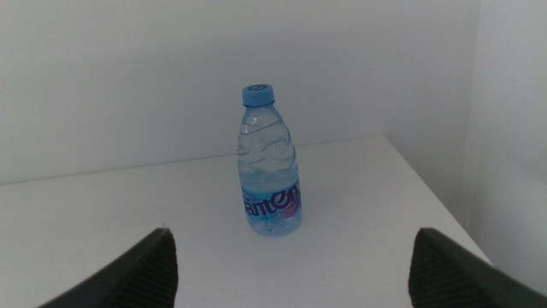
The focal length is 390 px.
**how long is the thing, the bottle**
About 16.5 centimeters

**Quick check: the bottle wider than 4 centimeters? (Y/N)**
Y

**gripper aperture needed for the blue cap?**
About 3.0 centimeters

